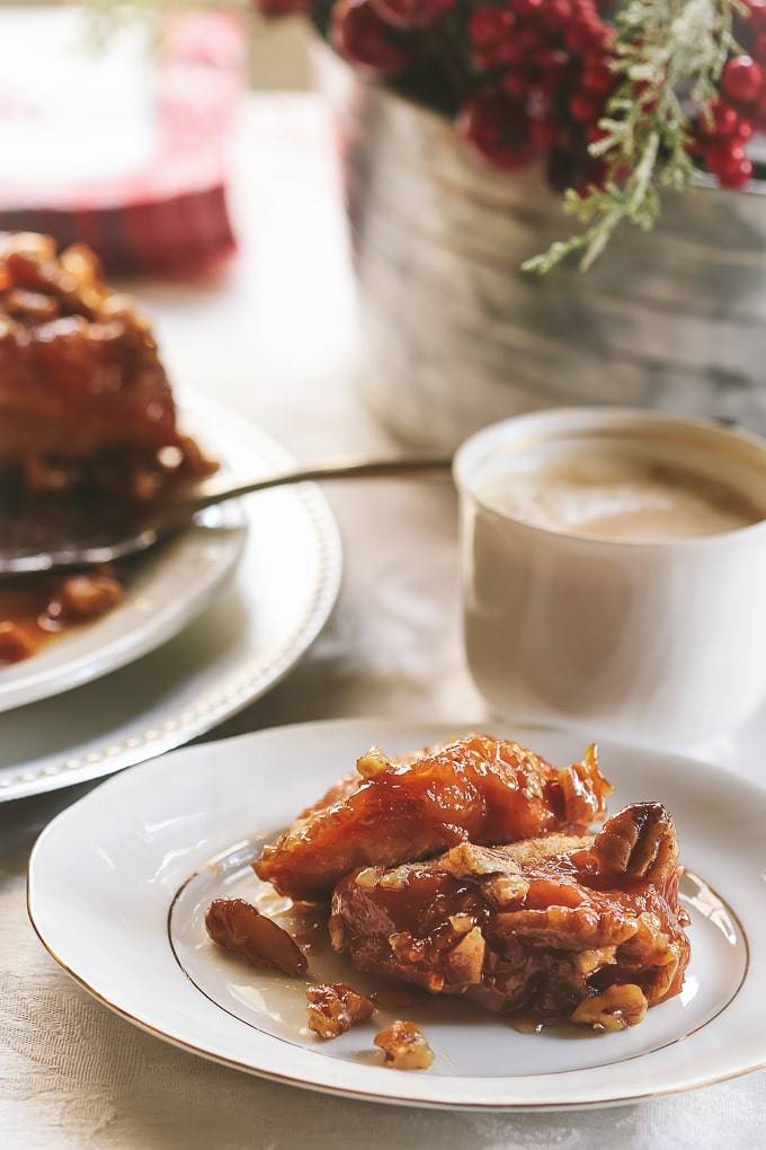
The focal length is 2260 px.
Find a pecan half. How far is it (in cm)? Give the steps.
Pixel: (254, 936)
Edge pixels: (208, 908), (305, 970)
Size in the image = sqrt((305 - 208)^2 + (970 - 908)^2) = 115 px
Physical size ≈ 2.6 cm
Depth = focal length * physical size / size in the image = 2260 * 2.6 / 115 = 51.1 cm
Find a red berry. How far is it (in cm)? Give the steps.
Pixel: (497, 130)
Edge pixels: (472, 98), (525, 166)
Size in the image = sqrt((525 - 472)^2 + (166 - 98)^2) = 86 px
Physical size ≈ 2.7 cm
Depth = focal length * physical size / size in the image = 2260 * 2.7 / 86 = 71.0 cm
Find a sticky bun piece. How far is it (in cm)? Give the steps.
Pixel: (429, 811)
Edge pixels: (257, 859), (598, 769)
Size in the image = sqrt((598 - 257)^2 + (859 - 769)^2) = 353 px
Physical size ≈ 8.0 cm
Depth = focal length * physical size / size in the image = 2260 * 8.0 / 353 = 51.2 cm
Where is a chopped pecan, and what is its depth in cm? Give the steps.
Pixel: (569, 927)
Edge pixels: (495, 923), (635, 929)
Size in the image = sqrt((635 - 495)^2 + (929 - 923)^2) = 140 px
Physical size ≈ 3.0 cm
Depth = focal length * physical size / size in the image = 2260 * 3.0 / 140 = 48.4 cm
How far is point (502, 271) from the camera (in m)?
0.744
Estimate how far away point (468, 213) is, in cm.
74.3
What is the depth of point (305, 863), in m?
0.513
